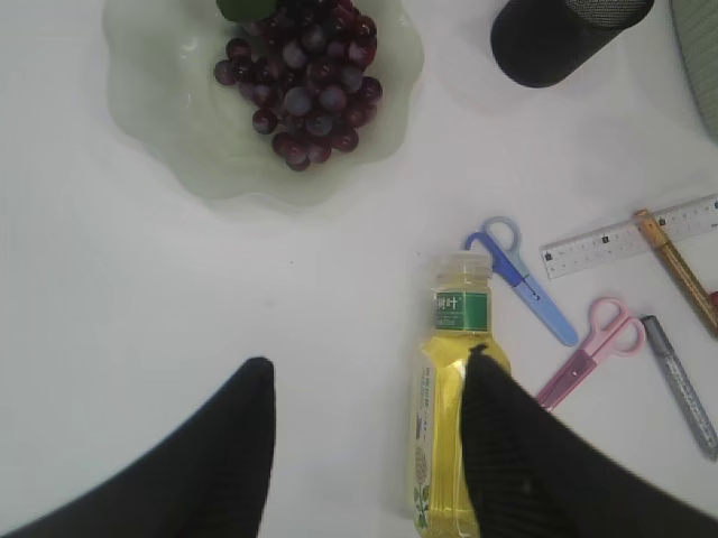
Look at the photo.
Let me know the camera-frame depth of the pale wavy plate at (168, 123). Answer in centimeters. I'd say 39.9 cm.
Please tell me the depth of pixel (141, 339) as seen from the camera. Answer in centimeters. Roughly 41.2 cm from the viewpoint.
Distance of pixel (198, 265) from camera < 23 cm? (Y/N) N.
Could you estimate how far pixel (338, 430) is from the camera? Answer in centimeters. Roughly 42.3 cm from the viewpoint.
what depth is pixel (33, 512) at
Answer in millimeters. 390 mm from the camera.
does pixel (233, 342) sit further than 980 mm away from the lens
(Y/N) N.
